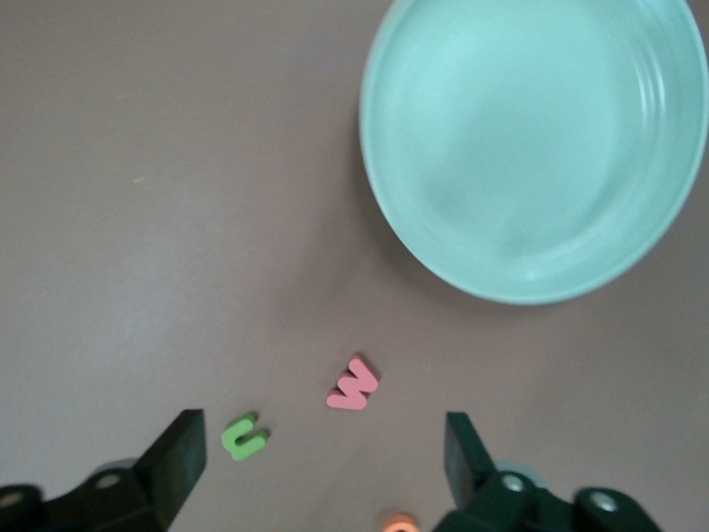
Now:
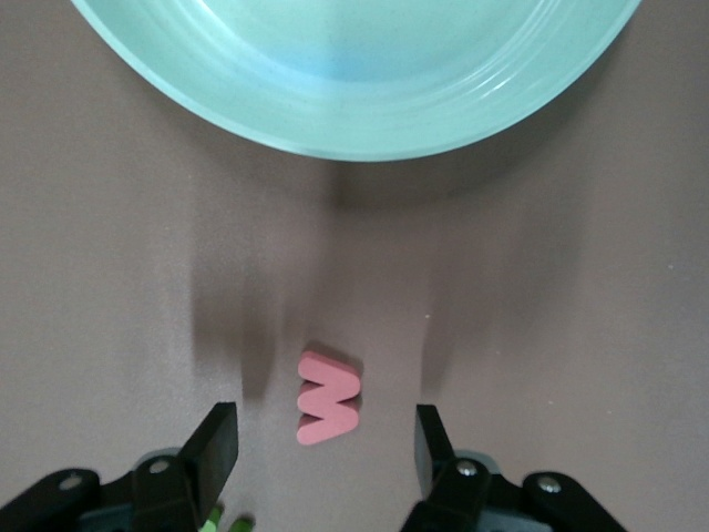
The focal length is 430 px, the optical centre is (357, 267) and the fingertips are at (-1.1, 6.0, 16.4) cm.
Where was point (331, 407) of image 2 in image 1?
[354, 392]
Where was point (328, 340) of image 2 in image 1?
[372, 356]
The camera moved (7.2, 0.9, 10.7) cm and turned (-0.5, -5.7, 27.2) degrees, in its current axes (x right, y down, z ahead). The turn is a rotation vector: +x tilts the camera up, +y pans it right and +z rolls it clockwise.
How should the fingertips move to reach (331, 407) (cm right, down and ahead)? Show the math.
Match in image 1: (354, 392)
Lens distortion: small
With the camera's turn undone = (354, 392) rotated by (0.5, 5.7, -27.2) degrees = (452, 367)
Parallax in x = 452 - 331 = 121 px
Pixels from centre = 452 - 357 = 95 px
Depth = (focal length * move right - pixels from centre * move ahead) / parallax = (430 * 7.2 - 95 * 10.7) / 121 = (3096 - 1016.5) / 121 = 2079.5 / 121 = 17.2 cm
Right of the camera = (x - centre x) * depth / focal length = (331 - 357) * 17.2 / 430 = -1.0 cm
Down from the camera = (y - centre y) * depth / focal length = (407 - 267) * 17.2 / 430 = 5.6 cm
Offset = (right, down, depth) - fingertips = (-1.0, 5.6, 17.2) - (-1.1, 6.0, 16.4) = (0.1, -0.4, 0.8) cm
Between the fingers? maybe
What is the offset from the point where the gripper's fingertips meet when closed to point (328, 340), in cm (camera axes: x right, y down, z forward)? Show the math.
Match in image 1: (372, 356)
Lens distortion: small
With the camera's turn undone = (372, 356) rotated by (0.5, 5.7, -27.2) degrees = (452, 326)
Parallax in x = 452 - 328 = 124 px
Pixels from centre = 452 - 357 = 95 px
Depth = (focal length * move right - pixels from centre * move ahead) / parallax = (430 * 7.2 - 95 * 10.7) / 124 = (3096 - 1016.5) / 124 = 2079.5 / 124 = 16.8 cm
Right of the camera = (x - centre x) * depth / focal length = (328 - 357) * 16.8 / 430 = -1.1 cm
Down from the camera = (y - centre y) * depth / focal length = (340 - 267) * 16.8 / 430 = 2.9 cm
Offset = (right, down, depth) - fingertips = (-1.1, 2.9, 16.8) - (-1.1, 6.0, 16.4) = (0.0, -3.1, 0.4) cm
Between the fingers? no
